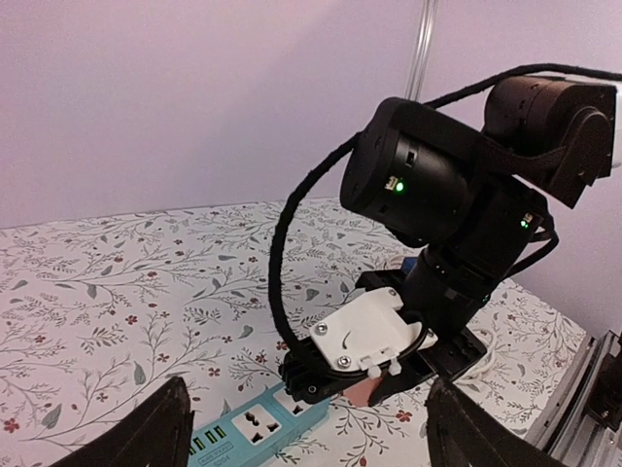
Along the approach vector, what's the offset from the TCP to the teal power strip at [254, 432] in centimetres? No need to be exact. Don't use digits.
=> Nine centimetres
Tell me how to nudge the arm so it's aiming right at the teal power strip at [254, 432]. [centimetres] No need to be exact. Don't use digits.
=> Left five centimetres, down eighteen centimetres
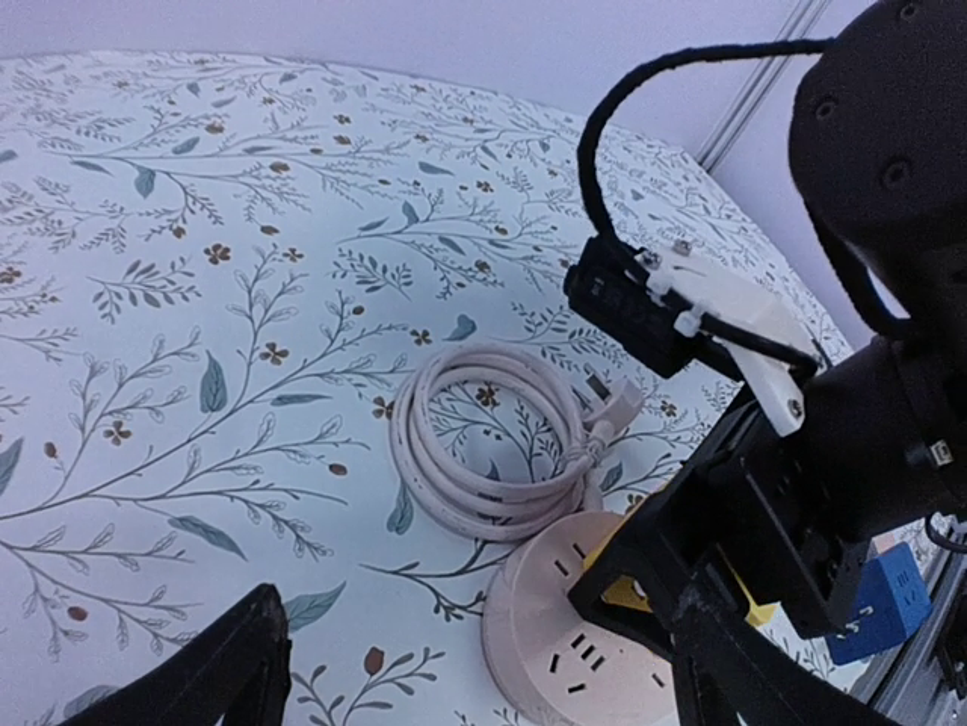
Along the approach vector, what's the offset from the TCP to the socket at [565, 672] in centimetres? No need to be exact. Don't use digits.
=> Four centimetres
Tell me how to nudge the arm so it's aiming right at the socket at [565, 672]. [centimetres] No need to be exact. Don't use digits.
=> Right three centimetres, down nine centimetres
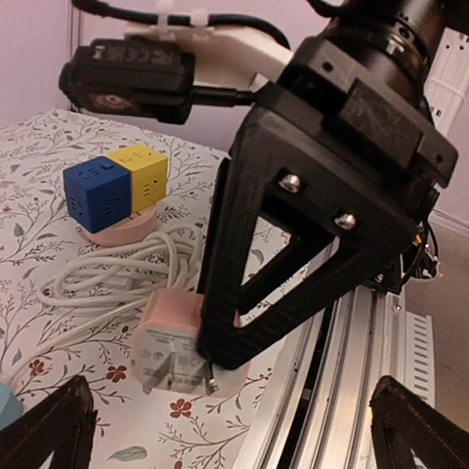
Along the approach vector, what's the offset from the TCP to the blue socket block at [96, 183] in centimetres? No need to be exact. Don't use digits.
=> Twenty-six centimetres
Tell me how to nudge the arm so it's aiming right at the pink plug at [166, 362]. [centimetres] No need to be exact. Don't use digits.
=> Left two centimetres, up zero centimetres
